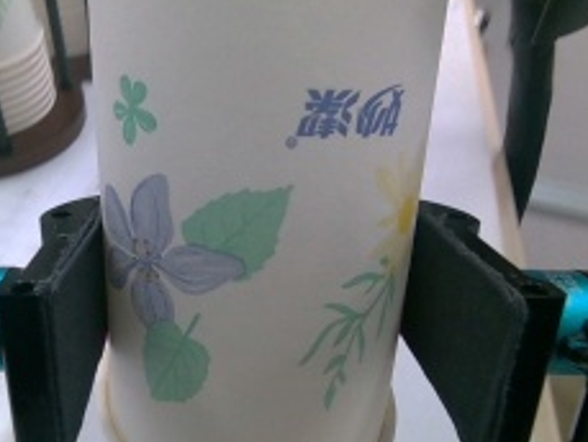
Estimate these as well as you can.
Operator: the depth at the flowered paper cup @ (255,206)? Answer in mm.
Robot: 73 millimeters.
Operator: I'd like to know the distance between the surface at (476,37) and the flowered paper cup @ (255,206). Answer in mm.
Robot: 417 millimeters.
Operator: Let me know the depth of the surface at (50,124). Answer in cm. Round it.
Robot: 29 centimeters.
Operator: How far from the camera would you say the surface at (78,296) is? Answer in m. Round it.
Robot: 0.08 meters.
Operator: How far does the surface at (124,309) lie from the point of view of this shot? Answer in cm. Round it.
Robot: 8 centimeters.
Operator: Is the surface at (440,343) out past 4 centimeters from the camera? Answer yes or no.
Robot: Yes.
